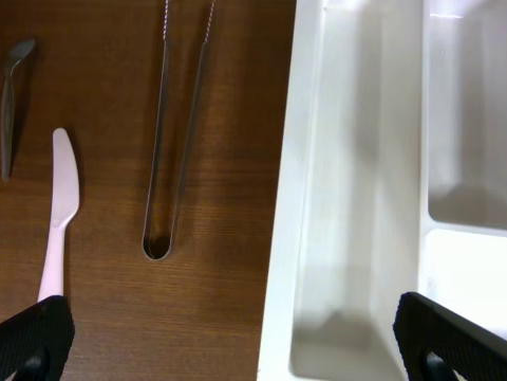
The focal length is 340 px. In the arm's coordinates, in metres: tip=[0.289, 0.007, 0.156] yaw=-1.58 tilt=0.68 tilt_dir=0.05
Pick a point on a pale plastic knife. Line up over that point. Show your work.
Pale plastic knife: pixel (57, 212)
Where the gripper would land: (244, 286)
Offset right in the image ≈ -0.149 m
Offset up in the image ≈ 0.056 m
Image right, in the arm's axes = (cos(yaw), sin(yaw)) = (cos(-1.58), sin(-1.58)) = (-0.009, -1.000)
Image up, in the arm's axes = (-sin(yaw), cos(yaw)) = (1.000, -0.009)
Move = offset right · image right + offset up · image up = -0.149 · (-0.009, -1.000) + 0.056 · (1.000, -0.009) = (0.057, 0.148) m
Goal = tip + move = (0.289, 0.007) + (0.057, 0.148) = (0.346, 0.155) m
Distance to move = √(0.057² + 0.148²) = 0.159 m
Lined up to begin with (within 0.02 m)? 0.159 ≥ 0.02, so no
